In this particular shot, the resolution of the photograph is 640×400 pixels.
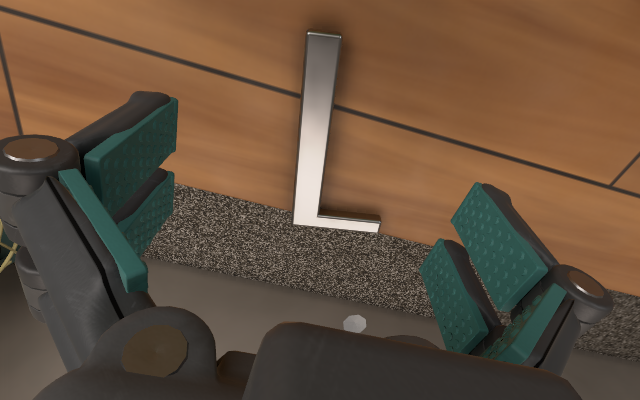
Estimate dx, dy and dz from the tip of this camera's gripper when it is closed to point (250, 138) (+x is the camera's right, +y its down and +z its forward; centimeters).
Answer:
(-3.5, -3.1, 4.0)

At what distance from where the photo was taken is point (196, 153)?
0.18 m

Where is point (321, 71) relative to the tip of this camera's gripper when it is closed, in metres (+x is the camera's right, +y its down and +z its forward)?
(0.002, -0.055, 0.012)

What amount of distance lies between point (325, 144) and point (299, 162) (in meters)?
0.02

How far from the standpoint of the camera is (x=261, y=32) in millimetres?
147

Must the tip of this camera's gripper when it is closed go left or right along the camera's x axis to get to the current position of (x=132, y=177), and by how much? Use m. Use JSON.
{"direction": "left", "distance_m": 0.052}

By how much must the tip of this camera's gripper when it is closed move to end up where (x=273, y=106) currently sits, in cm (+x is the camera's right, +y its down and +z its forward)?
(-2.2, -4.5, 3.0)

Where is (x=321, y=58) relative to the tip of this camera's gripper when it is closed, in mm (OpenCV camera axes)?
(2, -60, 9)

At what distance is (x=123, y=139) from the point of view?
8.6 cm

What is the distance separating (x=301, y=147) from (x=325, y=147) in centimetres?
1.2

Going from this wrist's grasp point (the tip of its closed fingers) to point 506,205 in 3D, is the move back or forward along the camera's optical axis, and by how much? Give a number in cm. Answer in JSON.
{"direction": "back", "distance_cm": 1.8}

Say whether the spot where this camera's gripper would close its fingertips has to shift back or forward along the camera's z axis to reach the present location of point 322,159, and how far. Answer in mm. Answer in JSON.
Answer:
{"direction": "forward", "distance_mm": 37}

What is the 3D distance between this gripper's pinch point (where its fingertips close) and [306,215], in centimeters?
5.9

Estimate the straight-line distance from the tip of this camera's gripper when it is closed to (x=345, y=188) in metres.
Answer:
0.06

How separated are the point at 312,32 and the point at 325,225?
103 mm

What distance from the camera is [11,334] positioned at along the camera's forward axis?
912 millimetres

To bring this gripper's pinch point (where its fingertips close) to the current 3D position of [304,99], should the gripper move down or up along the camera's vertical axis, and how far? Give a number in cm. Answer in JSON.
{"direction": "up", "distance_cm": 4.5}

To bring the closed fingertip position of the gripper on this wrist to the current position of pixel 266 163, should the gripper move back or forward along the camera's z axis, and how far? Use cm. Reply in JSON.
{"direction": "forward", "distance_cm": 4.8}

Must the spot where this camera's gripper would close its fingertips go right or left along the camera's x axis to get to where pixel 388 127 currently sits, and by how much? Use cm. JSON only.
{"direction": "right", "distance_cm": 3.6}

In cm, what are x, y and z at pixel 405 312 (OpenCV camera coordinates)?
(35.0, 46.1, 137.5)
